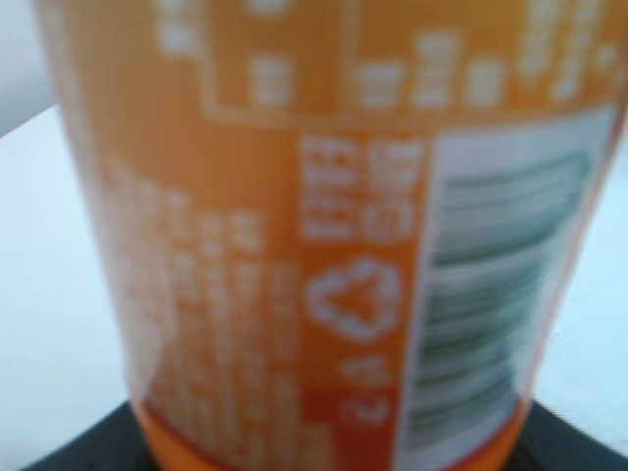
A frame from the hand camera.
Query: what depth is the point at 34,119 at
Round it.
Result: approx. 41 cm
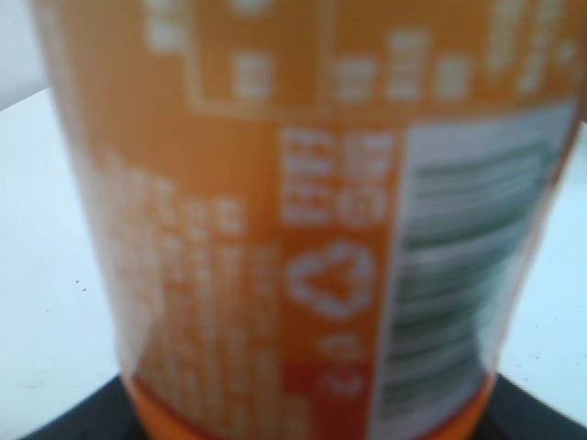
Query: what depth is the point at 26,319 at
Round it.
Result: approx. 22 cm
